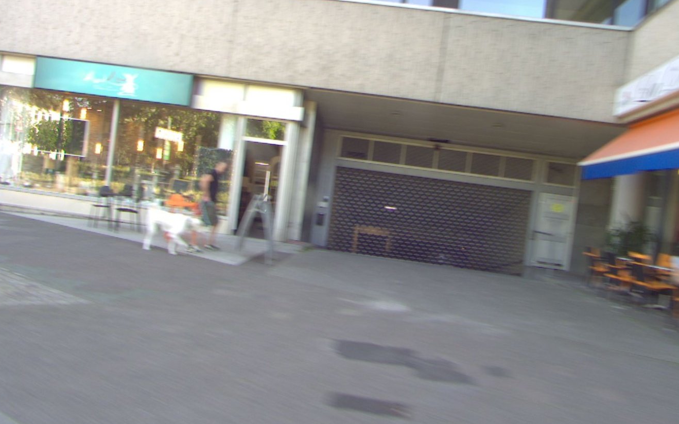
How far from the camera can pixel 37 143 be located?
12542mm

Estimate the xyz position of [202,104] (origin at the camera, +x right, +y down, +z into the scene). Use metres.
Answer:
(-3.12, -2.38, 11.84)

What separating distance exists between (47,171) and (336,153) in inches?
283

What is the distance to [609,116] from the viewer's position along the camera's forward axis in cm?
1061

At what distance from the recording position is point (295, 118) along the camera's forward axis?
38.0ft

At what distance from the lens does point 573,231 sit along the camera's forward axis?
1362 cm

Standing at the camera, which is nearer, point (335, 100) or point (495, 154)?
point (335, 100)

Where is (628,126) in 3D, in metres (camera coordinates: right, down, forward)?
(6.41, -1.82, 10.92)

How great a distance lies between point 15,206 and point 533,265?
13.2 m

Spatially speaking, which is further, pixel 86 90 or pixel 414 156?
pixel 414 156

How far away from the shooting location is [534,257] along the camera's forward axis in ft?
45.2

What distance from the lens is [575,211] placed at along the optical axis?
13.6 m

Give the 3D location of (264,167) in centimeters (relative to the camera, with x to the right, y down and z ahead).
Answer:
(-262, -151, 1809)

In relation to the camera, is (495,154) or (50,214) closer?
(50,214)

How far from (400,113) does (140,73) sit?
20.0 ft

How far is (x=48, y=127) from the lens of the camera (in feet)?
41.2

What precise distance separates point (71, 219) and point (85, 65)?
11.4 feet

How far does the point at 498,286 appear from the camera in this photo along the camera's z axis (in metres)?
9.32

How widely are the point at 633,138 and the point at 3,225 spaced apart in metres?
12.7

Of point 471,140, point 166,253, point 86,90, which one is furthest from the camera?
point 471,140

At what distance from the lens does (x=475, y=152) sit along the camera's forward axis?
1399 cm

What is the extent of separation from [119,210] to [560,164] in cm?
1117

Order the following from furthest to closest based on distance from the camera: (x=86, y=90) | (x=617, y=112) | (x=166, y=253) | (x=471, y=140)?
(x=471, y=140), (x=86, y=90), (x=617, y=112), (x=166, y=253)
